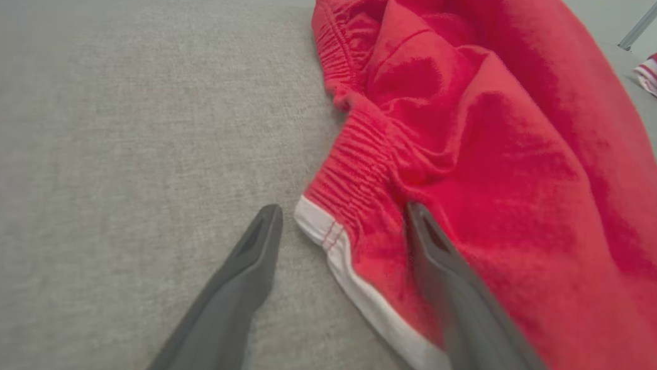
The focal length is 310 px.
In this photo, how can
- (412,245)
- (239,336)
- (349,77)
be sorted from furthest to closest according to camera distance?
(349,77) > (412,245) > (239,336)

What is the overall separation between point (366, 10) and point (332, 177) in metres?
0.11

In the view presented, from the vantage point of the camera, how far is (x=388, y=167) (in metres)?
0.10

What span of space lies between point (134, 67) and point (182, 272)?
0.11 m

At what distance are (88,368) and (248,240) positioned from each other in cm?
4.7

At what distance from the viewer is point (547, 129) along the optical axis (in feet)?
0.31

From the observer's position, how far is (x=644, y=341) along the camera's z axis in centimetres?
7.4

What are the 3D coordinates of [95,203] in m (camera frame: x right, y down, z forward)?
(-0.074, 0.006, 0.100)

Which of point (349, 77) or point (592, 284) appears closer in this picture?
point (592, 284)

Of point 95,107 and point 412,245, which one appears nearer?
point 412,245

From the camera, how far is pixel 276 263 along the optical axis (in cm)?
9.0

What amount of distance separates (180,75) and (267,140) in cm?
5.8

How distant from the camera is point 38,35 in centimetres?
15.4

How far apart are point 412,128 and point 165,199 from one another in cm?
9.3

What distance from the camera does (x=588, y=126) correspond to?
0.343ft

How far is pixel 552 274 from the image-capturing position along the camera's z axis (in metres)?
0.08

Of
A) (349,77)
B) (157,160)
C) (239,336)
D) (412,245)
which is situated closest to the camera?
(239,336)

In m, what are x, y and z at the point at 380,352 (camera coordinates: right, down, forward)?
(0.015, 0.048, 0.086)

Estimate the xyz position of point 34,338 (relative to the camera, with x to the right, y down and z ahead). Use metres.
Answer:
(-0.072, 0.038, 0.076)

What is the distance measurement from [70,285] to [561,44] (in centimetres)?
18.5

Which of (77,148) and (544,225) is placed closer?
(544,225)

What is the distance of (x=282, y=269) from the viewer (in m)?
0.10

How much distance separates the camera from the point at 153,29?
0.564ft
